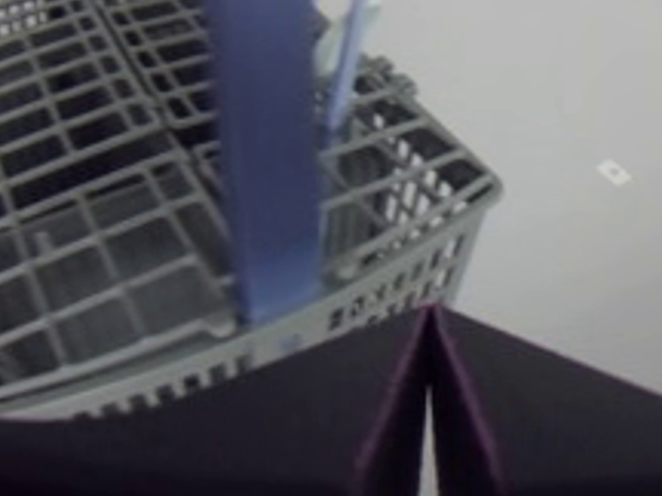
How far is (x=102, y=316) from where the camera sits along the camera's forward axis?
0.152 metres

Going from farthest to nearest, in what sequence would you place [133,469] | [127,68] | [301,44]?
1. [127,68]
2. [301,44]
3. [133,469]

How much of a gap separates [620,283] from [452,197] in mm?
178

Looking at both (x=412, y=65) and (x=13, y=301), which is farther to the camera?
(x=412, y=65)

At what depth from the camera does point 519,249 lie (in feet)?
1.102

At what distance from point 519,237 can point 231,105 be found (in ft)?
0.834

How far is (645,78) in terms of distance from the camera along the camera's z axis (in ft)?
1.475

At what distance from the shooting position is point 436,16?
47.8 centimetres

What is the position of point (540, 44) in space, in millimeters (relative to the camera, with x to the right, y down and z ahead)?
(149, -144, 466)

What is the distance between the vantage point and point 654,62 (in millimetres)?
463

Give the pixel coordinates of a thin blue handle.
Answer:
(350, 16)

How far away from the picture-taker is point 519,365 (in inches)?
2.90

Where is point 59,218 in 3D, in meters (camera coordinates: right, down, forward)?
(-0.069, -0.005, 0.169)

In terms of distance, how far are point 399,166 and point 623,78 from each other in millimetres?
329

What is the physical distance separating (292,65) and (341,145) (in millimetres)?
83

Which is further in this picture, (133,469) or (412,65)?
(412,65)

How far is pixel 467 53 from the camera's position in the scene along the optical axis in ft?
1.476

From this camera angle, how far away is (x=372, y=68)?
0.708ft
